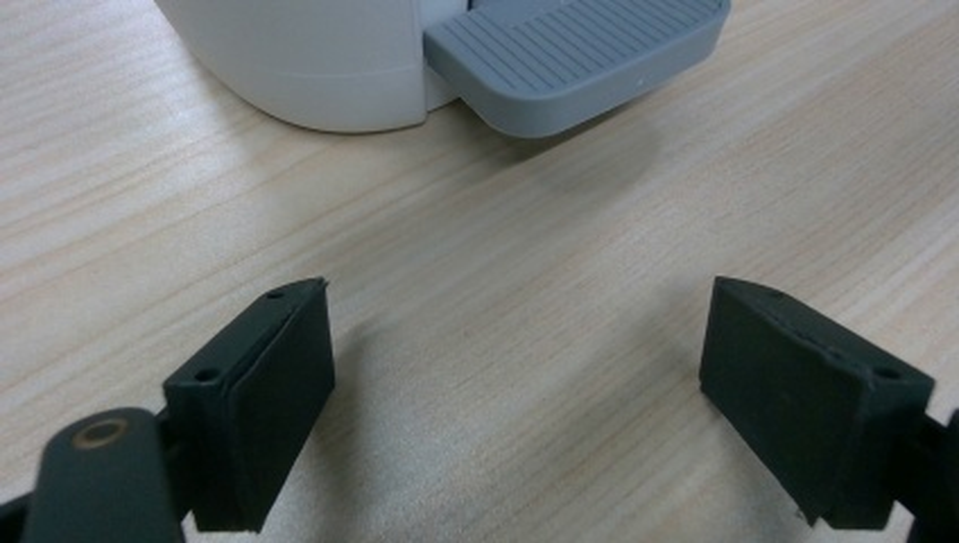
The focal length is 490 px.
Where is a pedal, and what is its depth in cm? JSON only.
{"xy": [577, 53], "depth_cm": 11.0}
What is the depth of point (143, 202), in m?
0.128
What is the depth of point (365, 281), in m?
0.118
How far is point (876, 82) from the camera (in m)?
0.155
